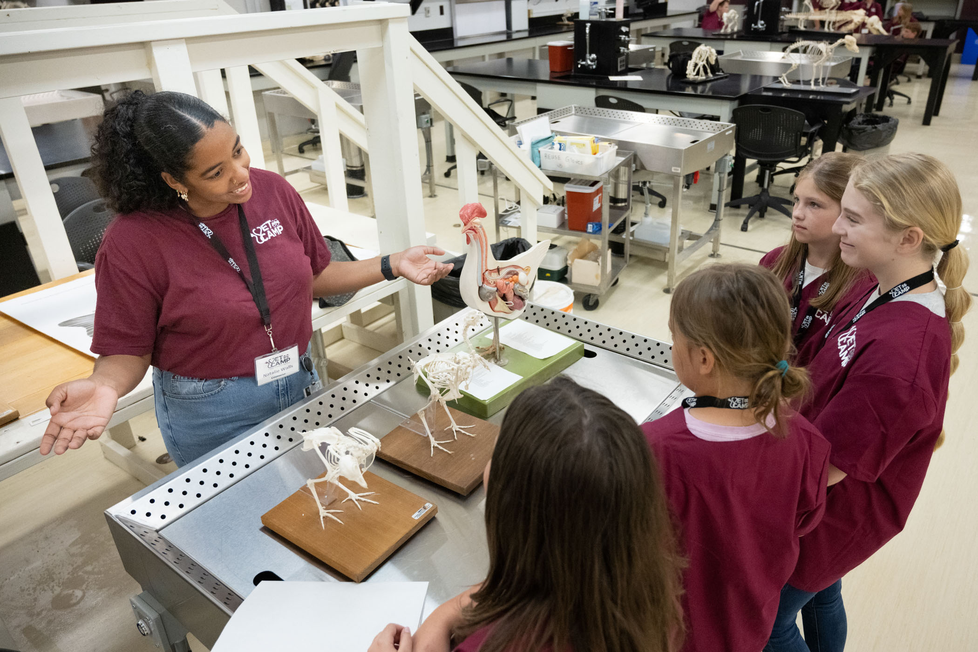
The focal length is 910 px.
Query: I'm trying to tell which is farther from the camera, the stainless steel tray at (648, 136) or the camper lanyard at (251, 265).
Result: The stainless steel tray.
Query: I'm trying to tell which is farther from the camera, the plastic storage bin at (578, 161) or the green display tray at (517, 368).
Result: The plastic storage bin.
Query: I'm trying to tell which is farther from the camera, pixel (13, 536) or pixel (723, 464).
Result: Pixel (13, 536).
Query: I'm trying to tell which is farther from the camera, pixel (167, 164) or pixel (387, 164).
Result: Pixel (387, 164).
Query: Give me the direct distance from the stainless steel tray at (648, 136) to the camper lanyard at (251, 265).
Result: 2.77 metres.
